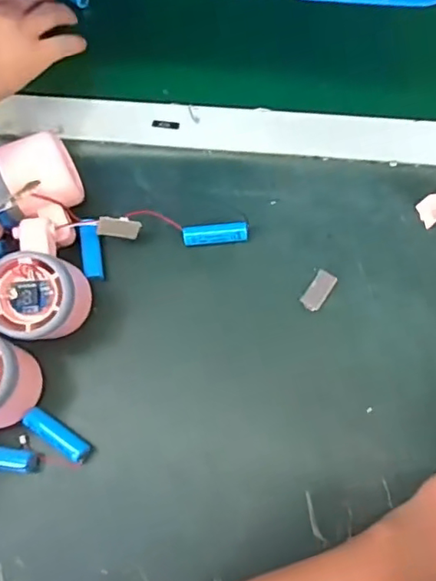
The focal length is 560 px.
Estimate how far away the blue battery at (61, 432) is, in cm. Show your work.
Endpoints: (25, 413), (88, 458)
Physical size: about 5.3 cm
Size in pixels = sqrt((88 - 25)^2 + (458 - 413)^2) = 77 px
Depth = focal length * physical size / size in pixels = 560 * 5.3 / 77 = 38.5 cm
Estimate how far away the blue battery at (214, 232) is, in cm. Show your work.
Endpoints: (182, 237), (248, 231)
Physical size: about 5.1 cm
Size in pixels = sqrt((248 - 182)^2 + (237 - 231)^2) = 66 px
Depth = focal length * physical size / size in pixels = 560 * 5.1 / 66 = 43.3 cm
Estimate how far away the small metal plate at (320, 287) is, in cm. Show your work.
Endpoints: (330, 273), (306, 309)
Physical size: about 3.3 cm
Size in pixels = sqrt((330 - 306)^2 + (309 - 273)^2) = 43 px
Depth = focal length * physical size / size in pixels = 560 * 3.3 / 43 = 43.0 cm
